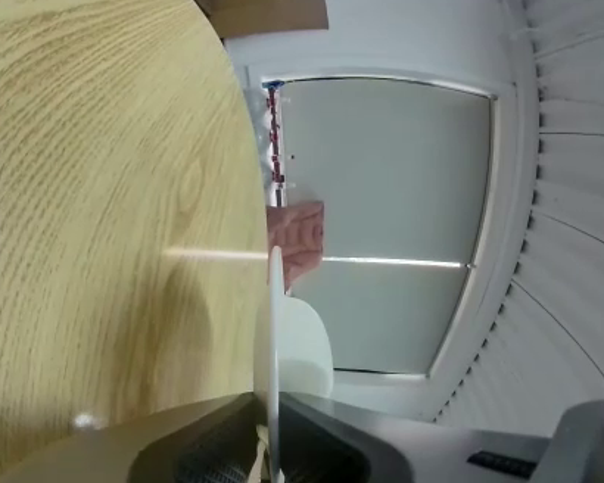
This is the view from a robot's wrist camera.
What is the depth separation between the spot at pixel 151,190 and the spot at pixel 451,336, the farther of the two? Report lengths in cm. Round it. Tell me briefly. Looks like 220 cm.
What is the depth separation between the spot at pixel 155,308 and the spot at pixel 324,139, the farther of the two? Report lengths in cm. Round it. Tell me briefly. Looks like 183 cm.
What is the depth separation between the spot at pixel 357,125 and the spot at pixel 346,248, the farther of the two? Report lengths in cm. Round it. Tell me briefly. Looks like 31 cm.
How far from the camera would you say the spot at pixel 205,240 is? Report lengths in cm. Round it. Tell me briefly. Estimated at 20 cm.
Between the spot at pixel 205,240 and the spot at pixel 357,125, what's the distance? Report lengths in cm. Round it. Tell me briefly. ~207 cm
